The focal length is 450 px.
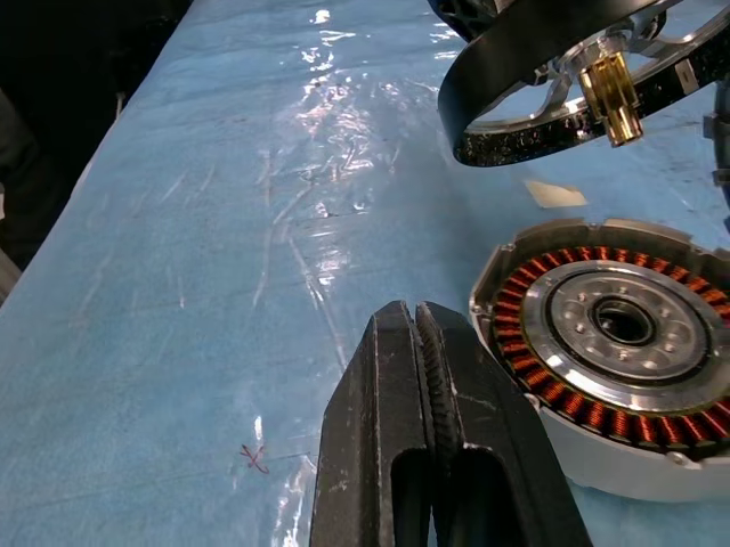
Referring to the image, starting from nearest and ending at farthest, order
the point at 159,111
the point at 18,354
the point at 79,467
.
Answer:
the point at 79,467
the point at 18,354
the point at 159,111

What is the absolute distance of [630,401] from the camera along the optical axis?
0.12 meters

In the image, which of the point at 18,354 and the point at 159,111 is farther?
the point at 159,111

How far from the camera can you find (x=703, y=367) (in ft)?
0.41

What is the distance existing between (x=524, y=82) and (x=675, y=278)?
0.317 feet

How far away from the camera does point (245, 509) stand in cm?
14.1

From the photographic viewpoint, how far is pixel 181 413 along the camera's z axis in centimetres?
16.9

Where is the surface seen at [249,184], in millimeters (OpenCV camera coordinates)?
(-67, -55, 271)

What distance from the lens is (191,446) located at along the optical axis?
0.16 meters

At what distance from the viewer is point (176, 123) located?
0.35 m

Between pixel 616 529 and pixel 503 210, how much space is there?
150mm

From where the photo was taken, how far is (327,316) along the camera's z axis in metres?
0.19

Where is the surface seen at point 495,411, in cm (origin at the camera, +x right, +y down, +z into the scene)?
(2.0, 2.0, 6.5)

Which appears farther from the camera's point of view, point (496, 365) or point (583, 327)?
point (583, 327)

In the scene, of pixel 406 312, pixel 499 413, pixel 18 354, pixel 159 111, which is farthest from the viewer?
pixel 159 111

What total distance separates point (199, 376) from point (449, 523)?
0.14 m

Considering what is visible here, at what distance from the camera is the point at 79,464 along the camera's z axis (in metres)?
0.16

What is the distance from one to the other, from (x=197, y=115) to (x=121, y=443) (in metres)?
0.27

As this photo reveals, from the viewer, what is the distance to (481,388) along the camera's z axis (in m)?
0.07

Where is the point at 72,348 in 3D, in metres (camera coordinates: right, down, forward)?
(-0.128, 0.033, 0.197)

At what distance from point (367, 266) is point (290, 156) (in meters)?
0.12

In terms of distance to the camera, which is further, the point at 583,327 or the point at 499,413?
the point at 583,327

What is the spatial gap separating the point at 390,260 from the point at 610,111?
0.12 m
